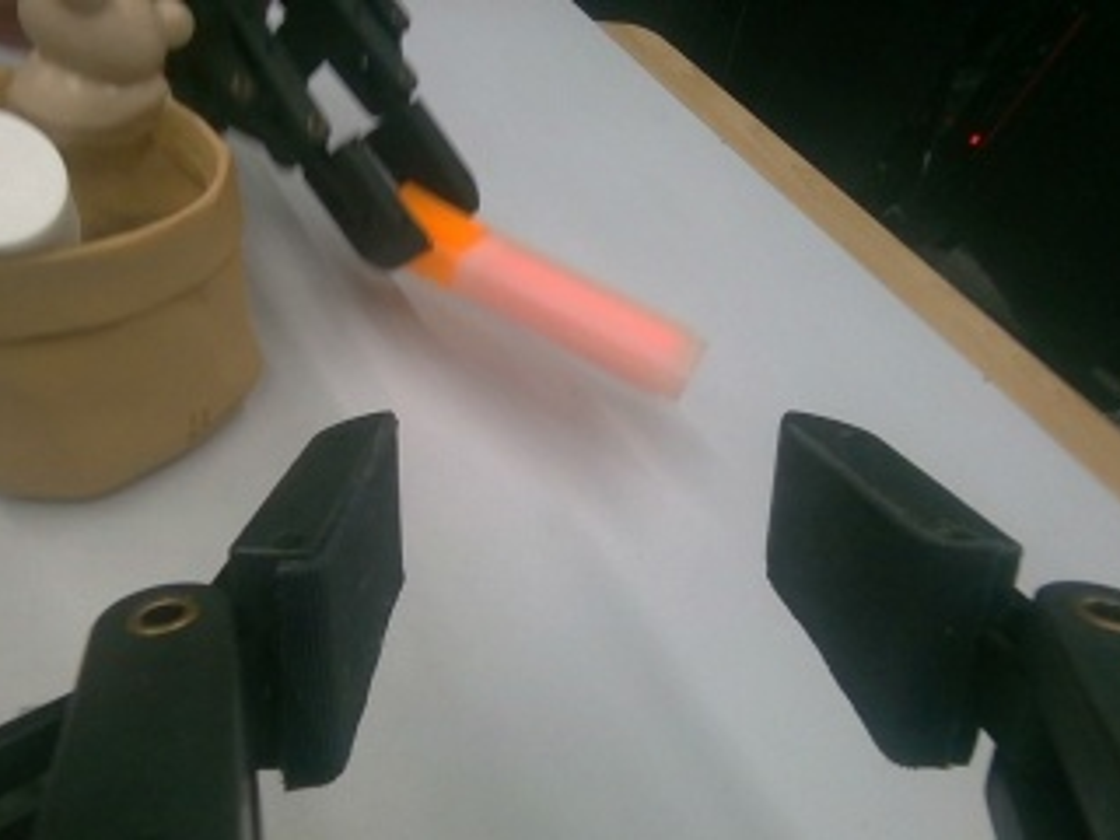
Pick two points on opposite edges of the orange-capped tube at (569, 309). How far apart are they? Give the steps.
Real size ≈ 9.0 cm
Edges: (428, 235), (688, 372)
Apparent size = √((688 − 428)² + (372 − 235)²) = 294 px
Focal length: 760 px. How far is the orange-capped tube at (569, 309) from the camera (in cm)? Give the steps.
Depth = focal length × real size / apparent size = 760 × 9.0 / 294 = 23.3 cm
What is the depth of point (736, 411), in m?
0.287
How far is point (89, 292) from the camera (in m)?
0.145
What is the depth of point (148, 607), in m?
0.066
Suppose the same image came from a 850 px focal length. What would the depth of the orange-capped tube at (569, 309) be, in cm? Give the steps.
Depth = focal length × real size / apparent size = 850 × 9.0 / 294 = 26.0 cm
